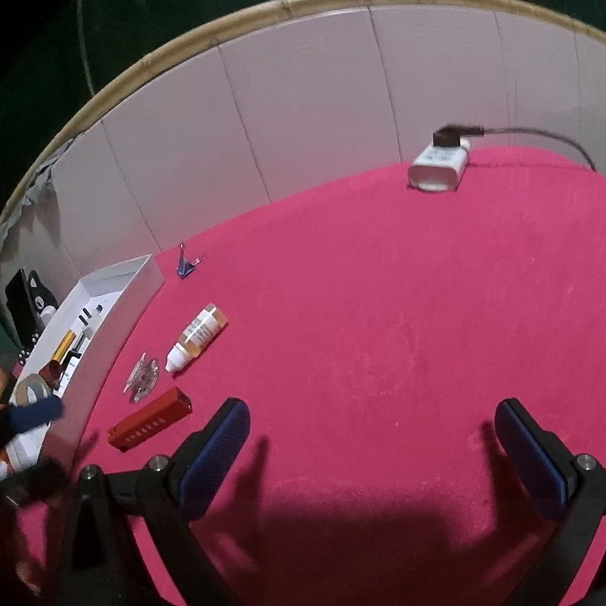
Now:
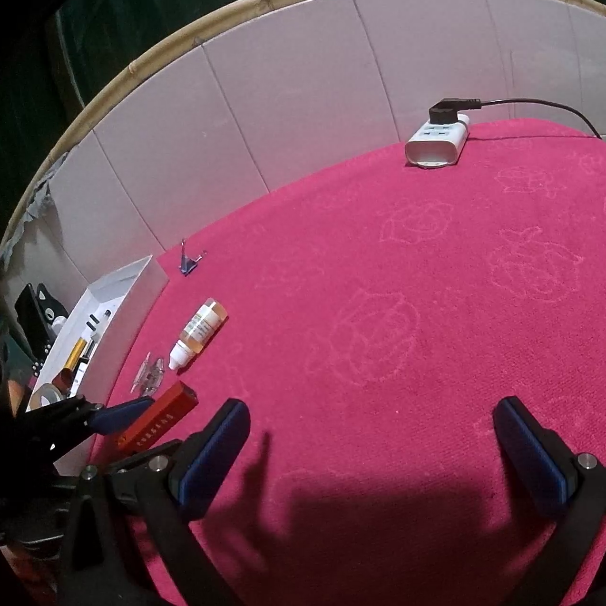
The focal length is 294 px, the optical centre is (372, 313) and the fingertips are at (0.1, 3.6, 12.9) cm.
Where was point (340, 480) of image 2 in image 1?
[341, 487]
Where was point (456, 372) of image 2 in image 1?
[452, 391]
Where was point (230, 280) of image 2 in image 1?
[230, 287]
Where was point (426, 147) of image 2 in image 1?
[429, 171]
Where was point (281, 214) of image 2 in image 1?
[283, 226]
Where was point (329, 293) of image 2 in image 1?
[331, 309]
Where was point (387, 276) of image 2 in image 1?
[389, 297]
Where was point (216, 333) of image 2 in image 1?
[215, 339]
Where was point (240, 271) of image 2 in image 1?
[241, 279]
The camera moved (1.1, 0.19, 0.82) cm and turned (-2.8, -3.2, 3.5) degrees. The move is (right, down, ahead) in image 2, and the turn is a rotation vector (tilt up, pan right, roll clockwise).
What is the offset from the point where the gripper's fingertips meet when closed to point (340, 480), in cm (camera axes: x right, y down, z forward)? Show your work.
In image 1: (341, 487)
Lens distortion: significant, but it mostly cancels in the depth
Without the rotation = (341, 487) rotated by (2.8, 3.2, -3.5) degrees = (368, 469)
Disparity in x = 368 - 340 = 28 px
Pixels from centre = 368 - 372 = -4 px
Depth = (focal length × move right - pixels from centre × move ahead) / disparity = (294 × 1.1 - (-4) × 0.82) / 28 = (323.4 - (-3.28)) / 28 = 326.68 / 28 = 11.7 cm
Right of the camera ≈ -1.4 cm
Down from the camera ≈ 7.6 cm
From the fingertips = (right, down, depth) - fingertips = (-1.4, 7.6, 11.7) - (0.1, 3.6, 12.9) = (-1.5, 4.0, -1.2) cm
Would closing now pinch that exact spot? no
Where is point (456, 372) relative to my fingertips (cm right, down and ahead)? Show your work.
In image 1: (452, 391)
Lens distortion: too large to triangulate
Estimated depth ≈ 13.0 cm
Right of the camera ≈ 3.9 cm
Down from the camera ≈ 2.7 cm
From the fingertips = (right, down, depth) - fingertips = (3.9, 2.7, 13.0) - (0.1, 3.6, 12.9) = (3.8, -0.9, 0.1) cm
Would closing now pinch that exact spot? maybe
